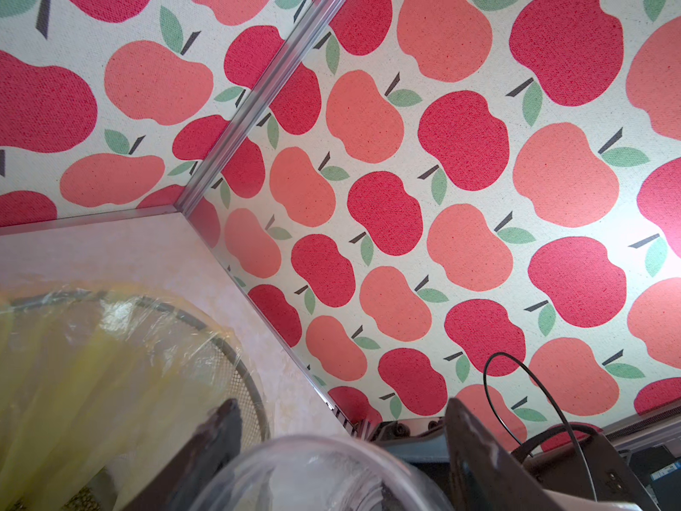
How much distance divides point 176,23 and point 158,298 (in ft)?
1.314

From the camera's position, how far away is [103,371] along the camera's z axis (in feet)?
0.745

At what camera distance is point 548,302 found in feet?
1.900

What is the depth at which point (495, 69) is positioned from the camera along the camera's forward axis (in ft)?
1.681

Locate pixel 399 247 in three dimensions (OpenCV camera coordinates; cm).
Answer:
(13.3, -1.8, 64.1)

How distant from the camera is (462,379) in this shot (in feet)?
2.211

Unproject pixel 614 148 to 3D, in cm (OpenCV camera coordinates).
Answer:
(47.6, -17.3, 48.7)

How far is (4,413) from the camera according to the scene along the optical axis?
8.59 inches

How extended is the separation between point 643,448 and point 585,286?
33.7 centimetres

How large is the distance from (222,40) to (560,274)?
748 mm

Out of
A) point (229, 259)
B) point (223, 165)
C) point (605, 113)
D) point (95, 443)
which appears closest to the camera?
point (95, 443)

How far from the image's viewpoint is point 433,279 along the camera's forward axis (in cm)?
63.7

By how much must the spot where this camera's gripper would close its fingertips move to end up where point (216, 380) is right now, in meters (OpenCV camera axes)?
(-0.114, 0.057, 0.166)

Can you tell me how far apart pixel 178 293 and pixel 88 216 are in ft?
0.715

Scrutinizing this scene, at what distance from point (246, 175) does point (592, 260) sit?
2.509 feet

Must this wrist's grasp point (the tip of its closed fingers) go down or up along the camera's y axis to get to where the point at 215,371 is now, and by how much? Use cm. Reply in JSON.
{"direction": "down", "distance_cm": 5.0}

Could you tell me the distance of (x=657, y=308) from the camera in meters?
0.530

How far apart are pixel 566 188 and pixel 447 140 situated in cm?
23.1

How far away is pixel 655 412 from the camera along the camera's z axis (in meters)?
0.573

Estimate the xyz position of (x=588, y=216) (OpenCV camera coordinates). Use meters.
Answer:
(0.460, -0.067, 0.522)

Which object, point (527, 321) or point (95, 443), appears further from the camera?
point (527, 321)

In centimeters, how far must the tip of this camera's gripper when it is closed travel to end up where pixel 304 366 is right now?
74.9

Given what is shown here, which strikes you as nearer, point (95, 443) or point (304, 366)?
point (95, 443)

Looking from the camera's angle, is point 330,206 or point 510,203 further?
point 330,206

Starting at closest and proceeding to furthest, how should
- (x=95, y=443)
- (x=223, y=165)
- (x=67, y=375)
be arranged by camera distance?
(x=67, y=375) < (x=95, y=443) < (x=223, y=165)

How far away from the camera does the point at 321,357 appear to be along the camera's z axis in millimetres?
776

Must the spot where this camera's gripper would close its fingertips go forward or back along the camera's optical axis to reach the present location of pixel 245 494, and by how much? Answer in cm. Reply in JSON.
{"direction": "back", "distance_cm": 3.0}
